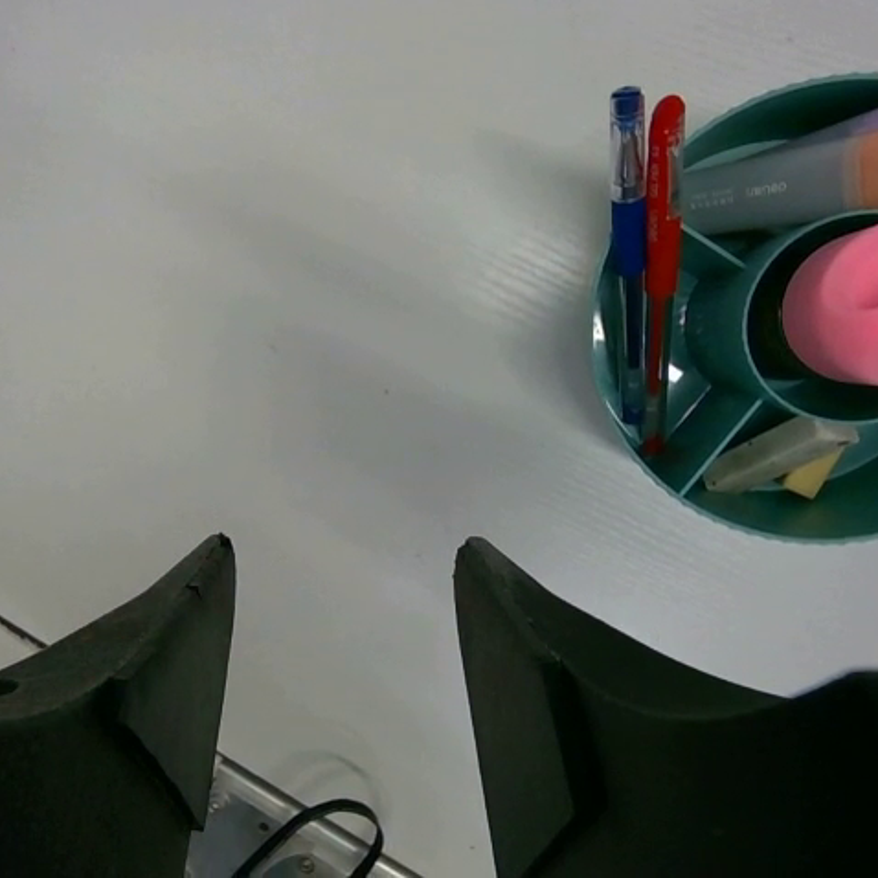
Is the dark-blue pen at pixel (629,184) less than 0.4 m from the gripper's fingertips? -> yes
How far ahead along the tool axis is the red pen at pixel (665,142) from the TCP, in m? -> about 0.122 m
